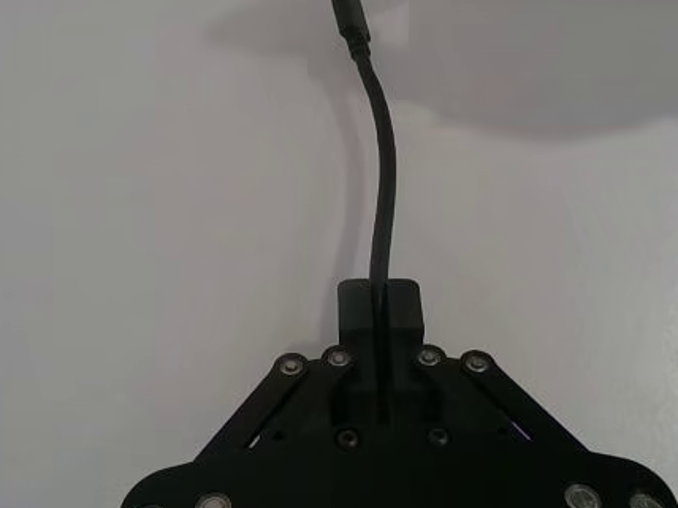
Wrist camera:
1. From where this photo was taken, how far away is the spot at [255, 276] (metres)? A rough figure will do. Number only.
0.21
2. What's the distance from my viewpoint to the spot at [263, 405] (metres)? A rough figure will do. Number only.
0.14
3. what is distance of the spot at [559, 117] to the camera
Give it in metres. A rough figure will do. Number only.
0.21
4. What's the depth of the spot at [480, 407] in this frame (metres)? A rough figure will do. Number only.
0.14
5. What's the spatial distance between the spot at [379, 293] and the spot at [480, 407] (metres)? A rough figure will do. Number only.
0.04
